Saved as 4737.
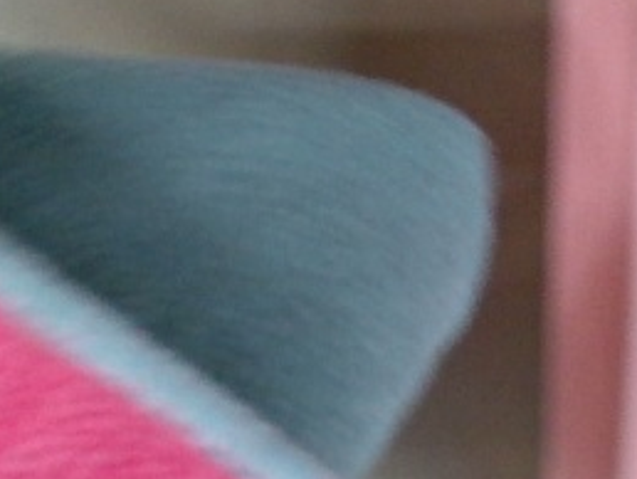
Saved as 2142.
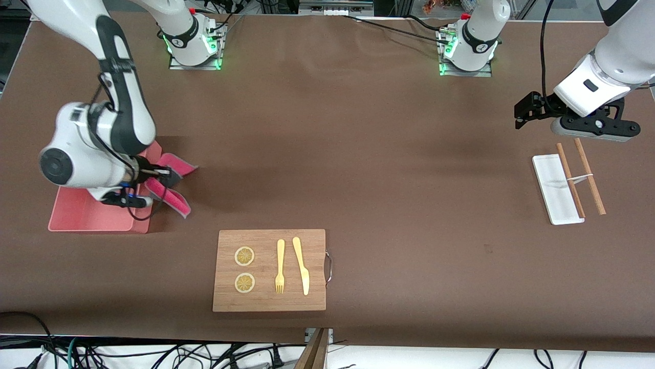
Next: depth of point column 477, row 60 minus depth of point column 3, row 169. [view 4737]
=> ~10.1 cm
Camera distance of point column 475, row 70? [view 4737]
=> ~25.1 cm
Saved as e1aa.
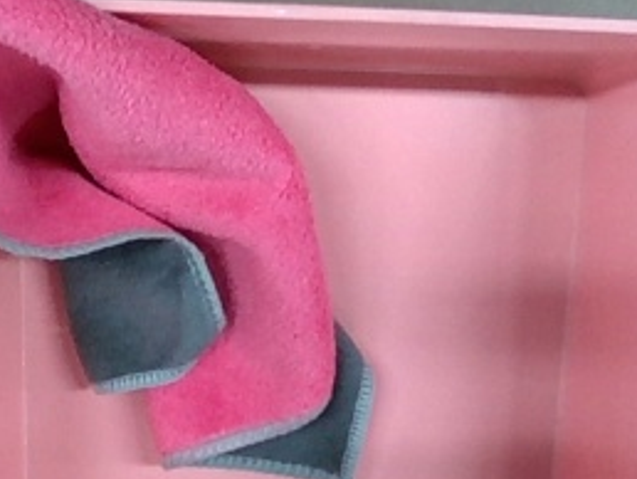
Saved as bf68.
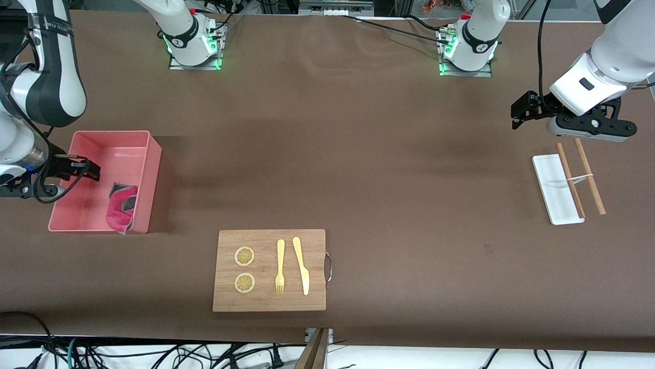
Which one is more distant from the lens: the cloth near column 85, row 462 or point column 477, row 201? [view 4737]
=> point column 477, row 201
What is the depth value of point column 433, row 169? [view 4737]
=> ~16.7 cm
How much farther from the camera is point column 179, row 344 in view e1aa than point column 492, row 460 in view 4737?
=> 4.8 cm
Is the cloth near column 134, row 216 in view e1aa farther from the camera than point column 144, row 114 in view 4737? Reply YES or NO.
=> YES
